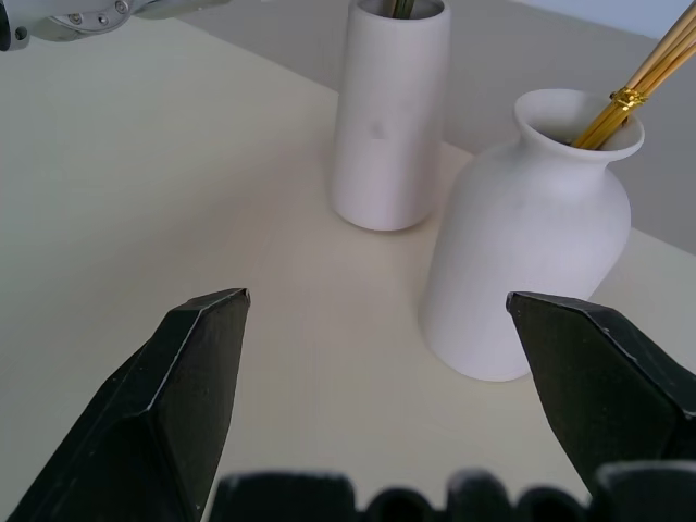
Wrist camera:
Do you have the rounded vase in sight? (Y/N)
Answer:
Y
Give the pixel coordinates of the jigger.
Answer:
jigger not found
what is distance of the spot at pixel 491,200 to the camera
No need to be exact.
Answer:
around 0.18 m
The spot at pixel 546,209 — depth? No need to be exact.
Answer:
around 0.17 m
